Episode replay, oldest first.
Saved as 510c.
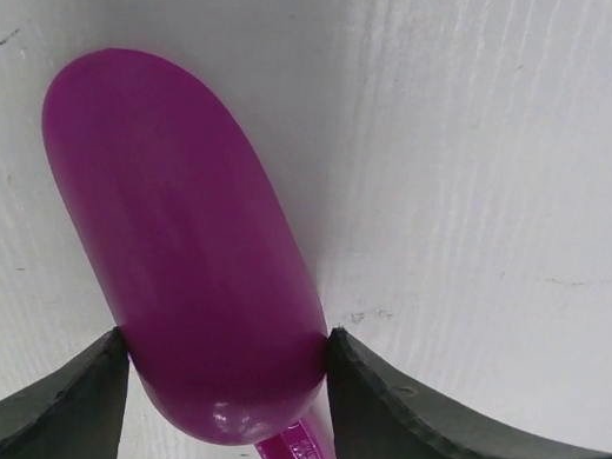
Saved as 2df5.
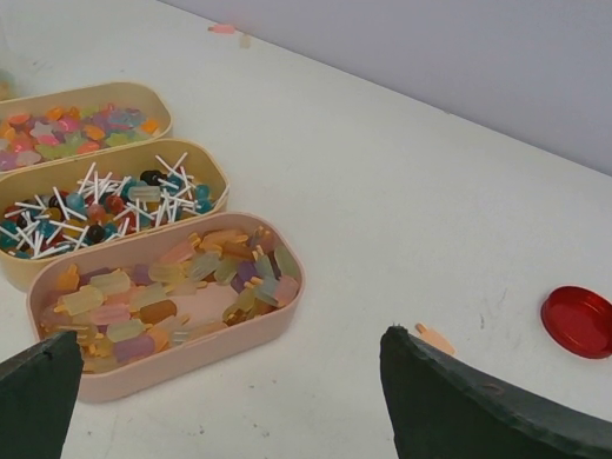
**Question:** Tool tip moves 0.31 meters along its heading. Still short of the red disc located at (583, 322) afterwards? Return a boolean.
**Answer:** false

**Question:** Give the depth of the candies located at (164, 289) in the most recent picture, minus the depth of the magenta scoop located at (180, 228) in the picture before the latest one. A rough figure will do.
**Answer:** 0.27 meters

